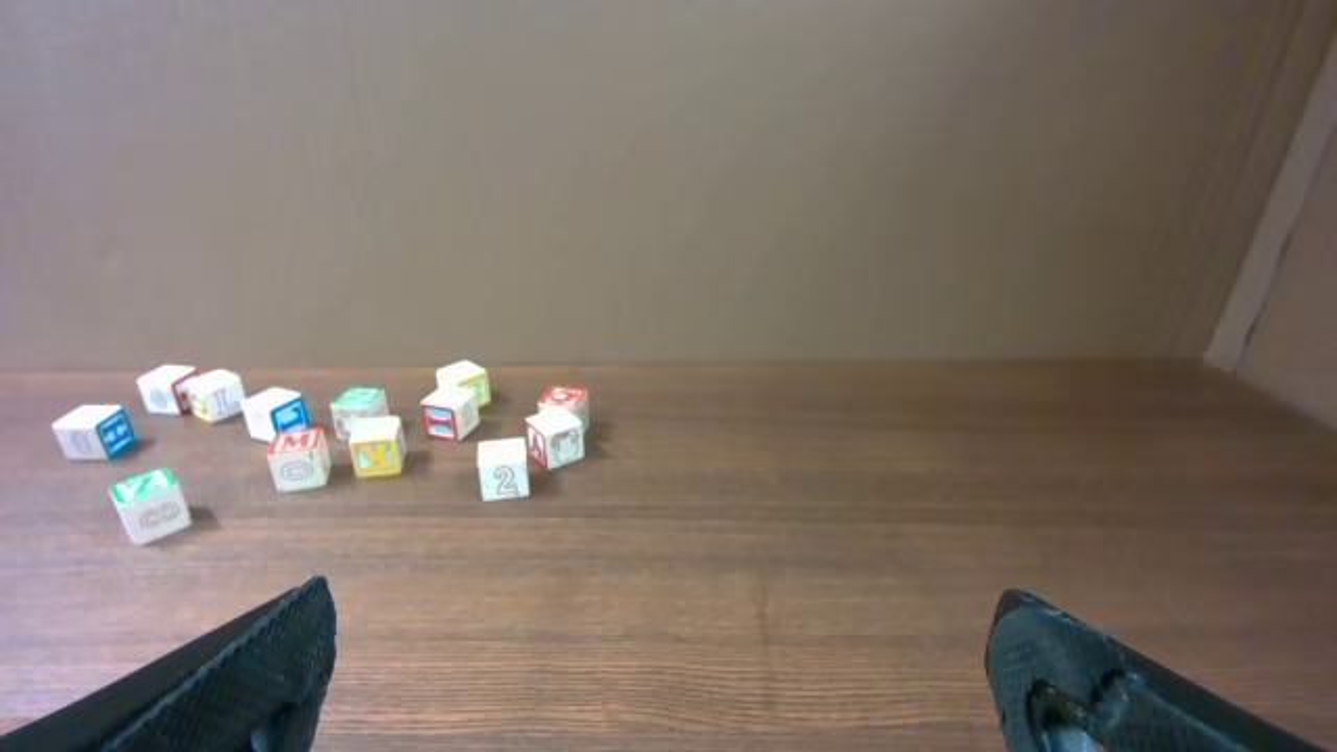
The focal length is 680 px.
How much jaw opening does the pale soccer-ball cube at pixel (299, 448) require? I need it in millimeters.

Approximately 36 mm.

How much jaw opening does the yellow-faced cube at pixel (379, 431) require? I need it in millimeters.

Approximately 36 mm.

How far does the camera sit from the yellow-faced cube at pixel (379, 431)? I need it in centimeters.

Somewhere near 46.1 cm.

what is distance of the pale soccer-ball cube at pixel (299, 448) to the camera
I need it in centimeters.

Depth: 44.3 cm.

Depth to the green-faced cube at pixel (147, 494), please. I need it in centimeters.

Somewhere near 39.4 cm.

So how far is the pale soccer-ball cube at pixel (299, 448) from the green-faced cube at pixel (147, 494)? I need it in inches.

Looks like 3.3 in.

